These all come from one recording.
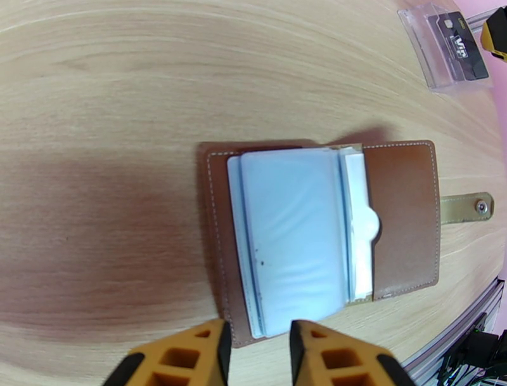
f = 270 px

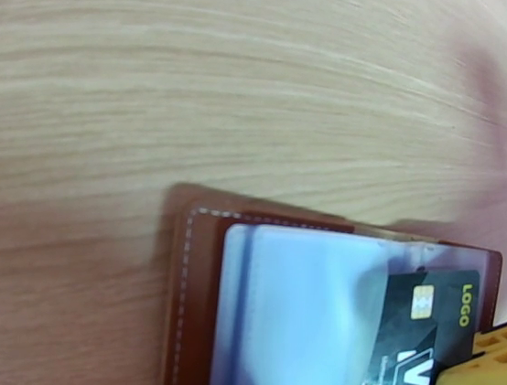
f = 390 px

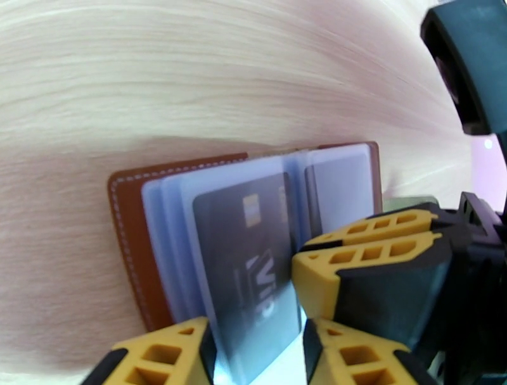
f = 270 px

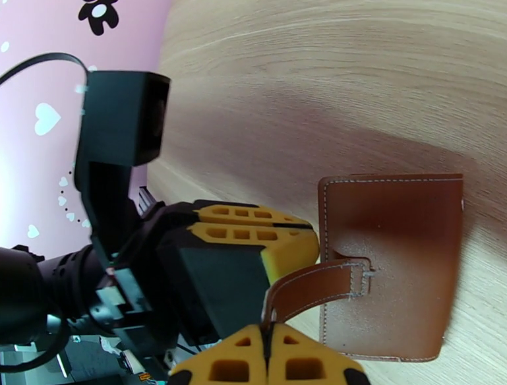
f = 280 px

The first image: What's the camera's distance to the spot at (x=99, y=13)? The spot at (x=99, y=13) appears at a camera distance of 103 mm.
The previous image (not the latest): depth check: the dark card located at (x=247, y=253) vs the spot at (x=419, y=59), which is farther Comparing how far the dark card located at (x=247, y=253) and the spot at (x=419, y=59) are from the camera, the farther is the spot at (x=419, y=59).
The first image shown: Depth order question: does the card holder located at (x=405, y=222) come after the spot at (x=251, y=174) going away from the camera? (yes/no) yes
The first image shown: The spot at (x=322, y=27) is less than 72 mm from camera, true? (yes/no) no
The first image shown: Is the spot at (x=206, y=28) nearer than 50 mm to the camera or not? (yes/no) no
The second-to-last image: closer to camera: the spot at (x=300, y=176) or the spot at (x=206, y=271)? Comparing the spot at (x=300, y=176) and the spot at (x=206, y=271), the smaller distance from the camera belongs to the spot at (x=206, y=271).
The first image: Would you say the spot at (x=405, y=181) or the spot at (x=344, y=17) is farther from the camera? Between the spot at (x=405, y=181) and the spot at (x=344, y=17), the more distant from the lens is the spot at (x=344, y=17).
